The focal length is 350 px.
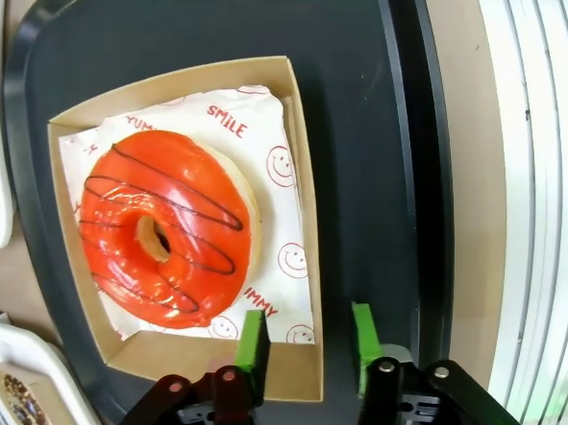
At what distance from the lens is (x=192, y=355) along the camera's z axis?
0.166 meters

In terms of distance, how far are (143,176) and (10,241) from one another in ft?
0.701

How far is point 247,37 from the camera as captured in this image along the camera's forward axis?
0.148m

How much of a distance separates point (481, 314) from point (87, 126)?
0.706 ft

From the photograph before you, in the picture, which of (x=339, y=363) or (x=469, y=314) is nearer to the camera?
(x=469, y=314)

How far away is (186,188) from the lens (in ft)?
0.417

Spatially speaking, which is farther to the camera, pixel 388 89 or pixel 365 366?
pixel 388 89

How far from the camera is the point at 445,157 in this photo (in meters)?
0.127

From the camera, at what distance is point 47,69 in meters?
0.183

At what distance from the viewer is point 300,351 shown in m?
0.167

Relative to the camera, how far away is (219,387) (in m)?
0.091

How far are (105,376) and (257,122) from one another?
0.234 m

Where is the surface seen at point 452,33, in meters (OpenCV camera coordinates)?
(0.071, -0.076, 0.122)

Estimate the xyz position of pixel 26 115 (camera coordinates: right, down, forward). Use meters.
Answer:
(-0.185, -0.072, 0.196)

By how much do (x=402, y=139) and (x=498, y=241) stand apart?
64mm

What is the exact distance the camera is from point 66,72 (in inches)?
7.04

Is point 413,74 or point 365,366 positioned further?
point 413,74
